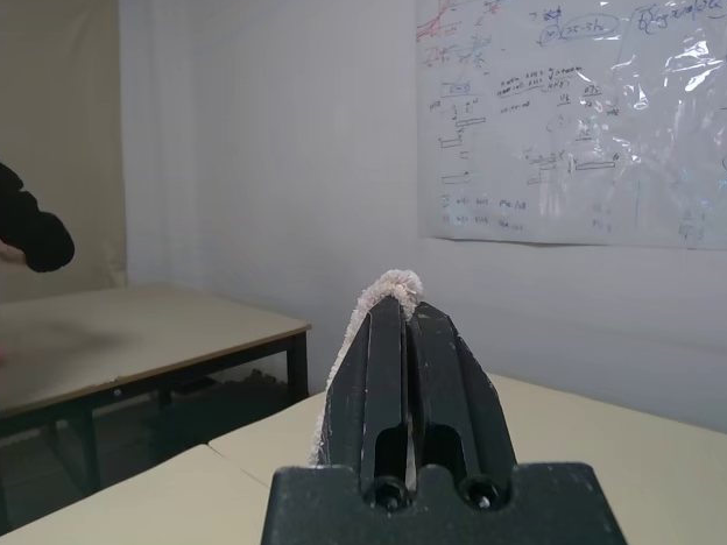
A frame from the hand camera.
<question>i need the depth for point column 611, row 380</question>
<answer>122.6 cm</answer>
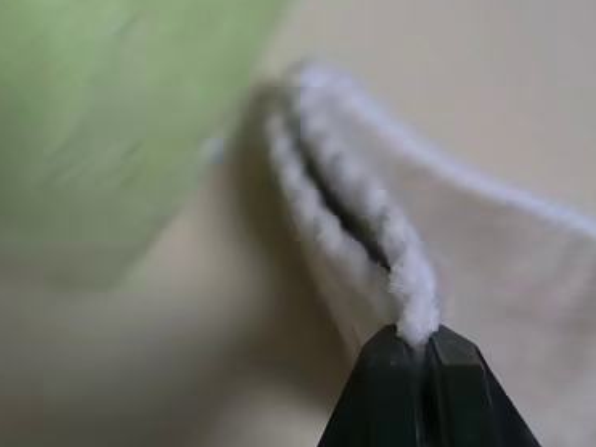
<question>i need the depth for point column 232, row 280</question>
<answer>19.0 cm</answer>
